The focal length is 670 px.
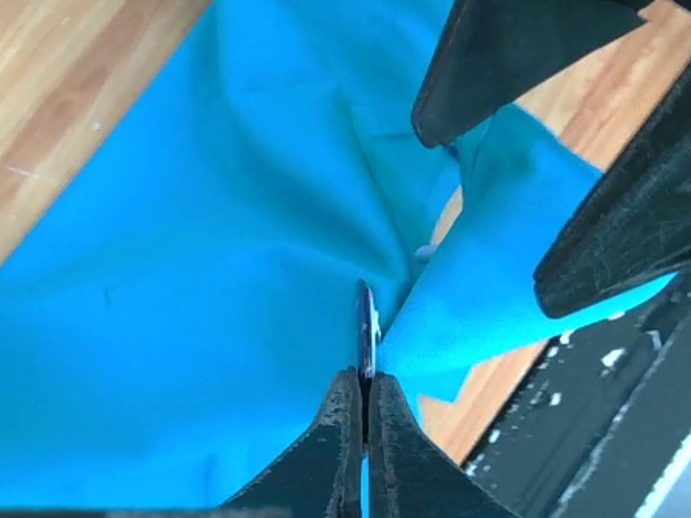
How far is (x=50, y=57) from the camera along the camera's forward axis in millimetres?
294

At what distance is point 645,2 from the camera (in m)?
0.18

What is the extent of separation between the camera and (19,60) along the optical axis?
0.954 feet

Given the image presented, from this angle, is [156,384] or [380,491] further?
[156,384]

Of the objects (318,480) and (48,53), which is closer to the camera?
(318,480)

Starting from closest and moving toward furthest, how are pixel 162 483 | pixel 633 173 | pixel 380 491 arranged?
pixel 380 491, pixel 633 173, pixel 162 483

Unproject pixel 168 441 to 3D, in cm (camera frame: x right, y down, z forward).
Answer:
(-7.6, 7.9, 28.6)

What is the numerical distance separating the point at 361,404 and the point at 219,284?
0.19 meters

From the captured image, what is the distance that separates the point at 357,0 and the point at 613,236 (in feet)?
0.71

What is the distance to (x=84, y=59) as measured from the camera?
0.977 feet

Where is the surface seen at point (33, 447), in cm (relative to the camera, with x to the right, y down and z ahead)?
(-13.1, 8.0, 28.0)

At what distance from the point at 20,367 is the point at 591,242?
25.0cm

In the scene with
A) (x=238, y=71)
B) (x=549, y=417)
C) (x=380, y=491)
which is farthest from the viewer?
(x=549, y=417)

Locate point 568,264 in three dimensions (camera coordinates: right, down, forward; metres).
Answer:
(0.043, 0.001, 0.128)

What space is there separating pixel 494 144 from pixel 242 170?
135 mm

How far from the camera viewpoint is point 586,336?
0.38 m

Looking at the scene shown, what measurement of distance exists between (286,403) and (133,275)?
8.7 centimetres

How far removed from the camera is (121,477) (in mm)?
286

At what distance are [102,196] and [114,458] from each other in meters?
0.11

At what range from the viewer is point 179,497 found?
30.7 centimetres

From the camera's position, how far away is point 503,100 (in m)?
0.18

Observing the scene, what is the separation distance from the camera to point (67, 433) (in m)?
0.28

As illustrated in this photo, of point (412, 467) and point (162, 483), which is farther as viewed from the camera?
point (162, 483)
